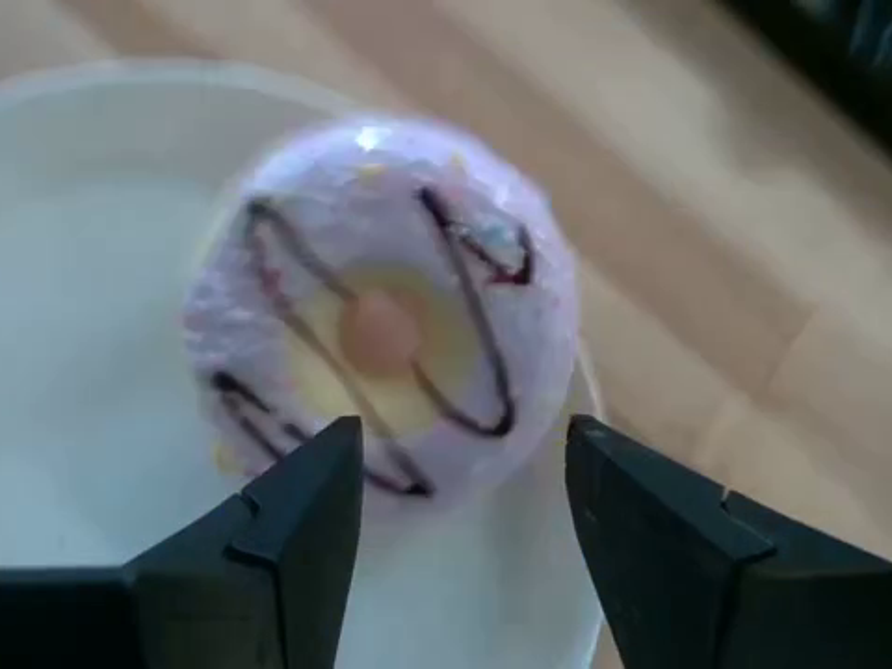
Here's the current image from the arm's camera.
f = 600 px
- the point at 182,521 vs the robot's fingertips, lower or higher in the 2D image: lower
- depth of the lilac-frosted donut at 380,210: 122 millimetres
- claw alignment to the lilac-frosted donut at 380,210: left: 17 millimetres, up: 37 millimetres
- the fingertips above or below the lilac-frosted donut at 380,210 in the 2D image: below
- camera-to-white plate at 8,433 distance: 139 millimetres
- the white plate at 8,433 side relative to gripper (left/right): left
